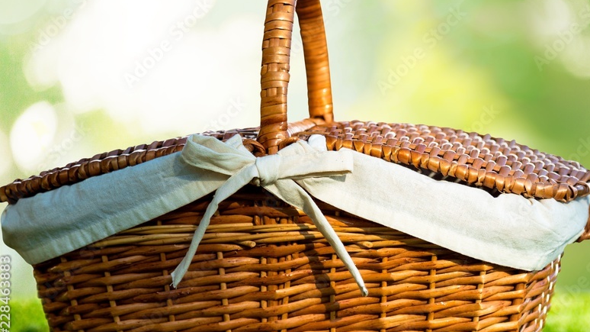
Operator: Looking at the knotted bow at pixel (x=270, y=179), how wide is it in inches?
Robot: 4.3 inches
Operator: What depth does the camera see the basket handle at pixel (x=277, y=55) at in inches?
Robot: 28.3 inches
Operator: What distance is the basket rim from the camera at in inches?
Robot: 29.0 inches
